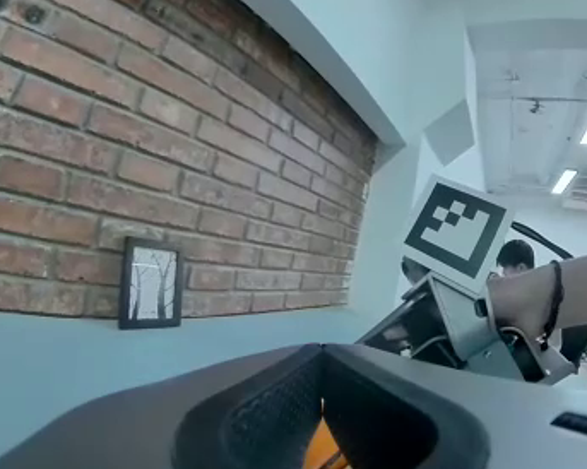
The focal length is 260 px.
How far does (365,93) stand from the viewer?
671 mm

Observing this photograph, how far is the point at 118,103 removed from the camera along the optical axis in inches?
14.41

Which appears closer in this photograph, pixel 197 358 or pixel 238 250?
pixel 197 358

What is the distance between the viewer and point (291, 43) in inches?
21.12

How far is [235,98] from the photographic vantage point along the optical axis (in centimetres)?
52.3

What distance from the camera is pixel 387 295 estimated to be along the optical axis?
0.897m

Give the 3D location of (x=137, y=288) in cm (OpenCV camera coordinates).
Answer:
(-26.7, 9.4, 41.4)

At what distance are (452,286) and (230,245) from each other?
0.502m

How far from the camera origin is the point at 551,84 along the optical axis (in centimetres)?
175.9

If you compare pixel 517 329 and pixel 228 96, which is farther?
pixel 228 96

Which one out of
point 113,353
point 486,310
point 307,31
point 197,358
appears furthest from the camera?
point 307,31

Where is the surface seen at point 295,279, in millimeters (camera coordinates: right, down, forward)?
(4, 134, 758)

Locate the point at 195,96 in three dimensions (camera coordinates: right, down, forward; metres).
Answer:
(-0.198, -0.268, 0.461)

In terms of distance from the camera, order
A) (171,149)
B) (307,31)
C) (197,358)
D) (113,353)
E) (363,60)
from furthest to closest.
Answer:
1. (363,60)
2. (307,31)
3. (171,149)
4. (197,358)
5. (113,353)

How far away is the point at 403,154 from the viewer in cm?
93.3

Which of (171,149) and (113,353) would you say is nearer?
(113,353)

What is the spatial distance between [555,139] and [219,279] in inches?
184.65

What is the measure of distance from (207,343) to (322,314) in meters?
0.433

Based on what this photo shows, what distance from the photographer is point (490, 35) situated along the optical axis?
864 mm

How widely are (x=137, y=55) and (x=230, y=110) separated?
21.4 centimetres

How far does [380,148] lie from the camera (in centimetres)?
99.8

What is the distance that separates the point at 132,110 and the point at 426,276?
0.493 m

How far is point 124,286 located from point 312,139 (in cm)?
59.3
